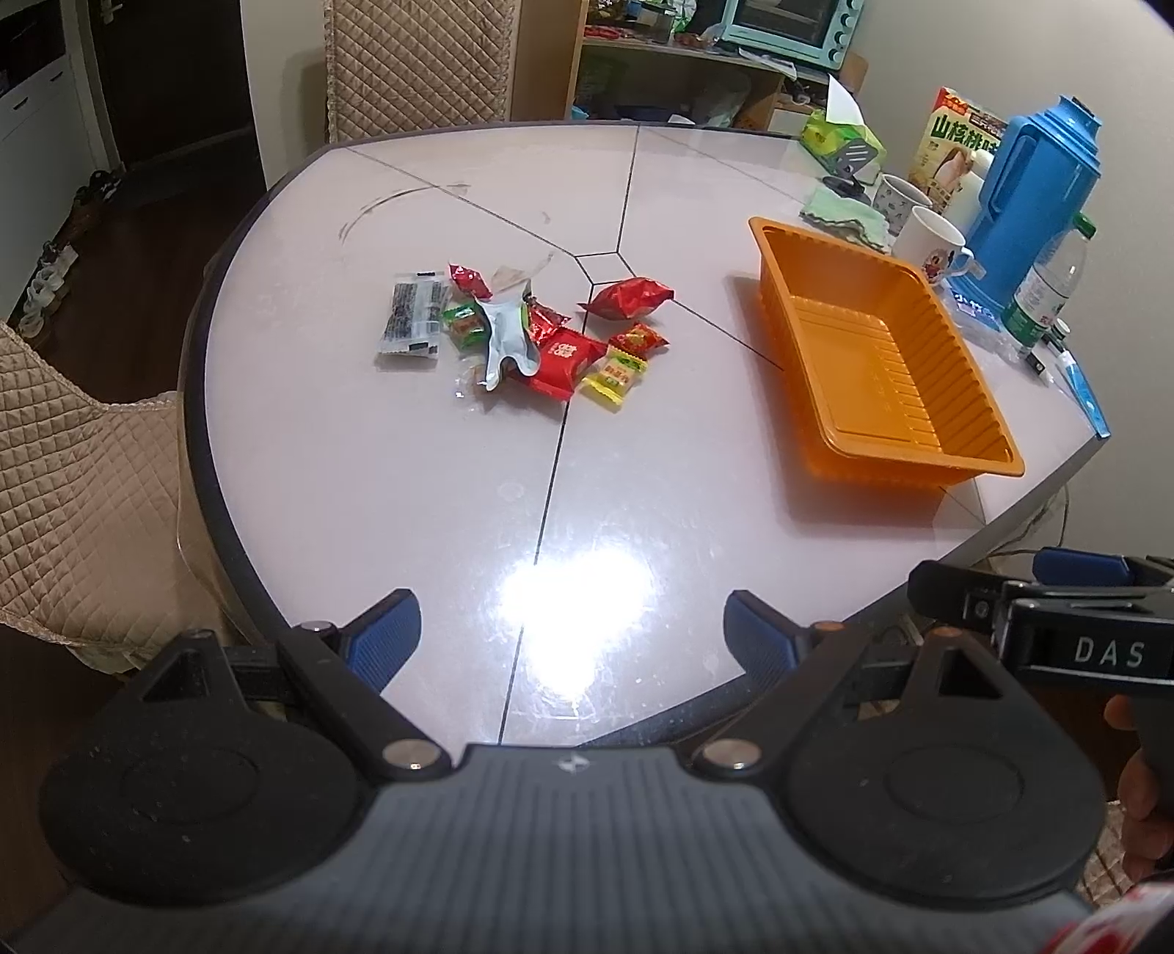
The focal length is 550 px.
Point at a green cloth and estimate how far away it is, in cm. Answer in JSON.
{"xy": [850, 220], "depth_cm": 59.3}
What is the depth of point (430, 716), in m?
0.26
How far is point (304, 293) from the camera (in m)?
0.43
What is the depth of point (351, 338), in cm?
40.3
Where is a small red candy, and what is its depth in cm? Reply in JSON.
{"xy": [629, 299], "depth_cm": 42.4}
